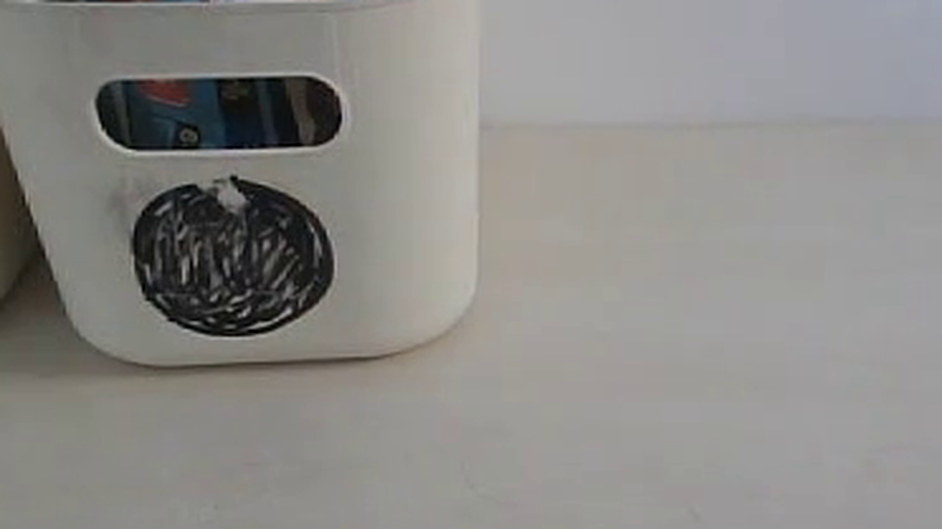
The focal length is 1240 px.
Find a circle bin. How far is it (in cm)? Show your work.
Location: (365, 216)
Edges: (1, 122), (477, 128)
Size in pixels = sqrt((477 - 1)**2 + (128 - 122)**2) = 476 px
Real size ~ 15.8 cm
Depth = focal length * real size / size in pixels = 1240 * 15.8 / 476 = 41.2 cm
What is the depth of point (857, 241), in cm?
57.0
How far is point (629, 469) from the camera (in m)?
0.434
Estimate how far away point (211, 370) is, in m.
0.478
